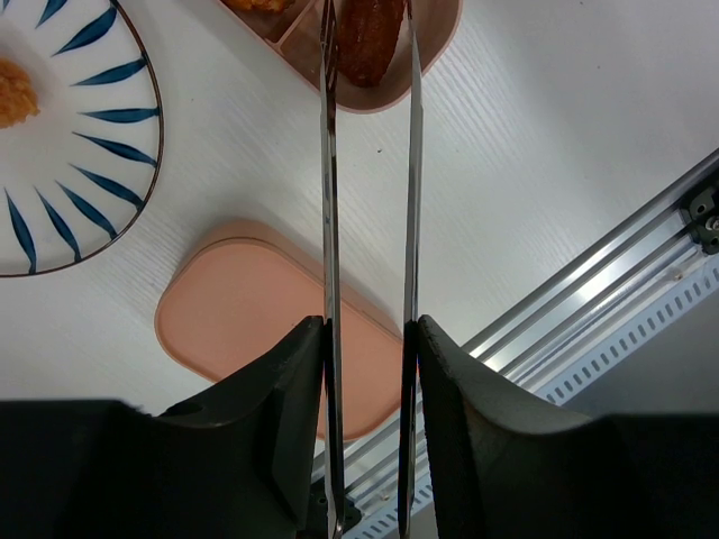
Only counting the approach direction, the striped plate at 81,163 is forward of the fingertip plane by 13.7 cm.
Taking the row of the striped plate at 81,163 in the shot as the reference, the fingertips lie below it.
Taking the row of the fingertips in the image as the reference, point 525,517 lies below it.
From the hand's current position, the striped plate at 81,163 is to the left.
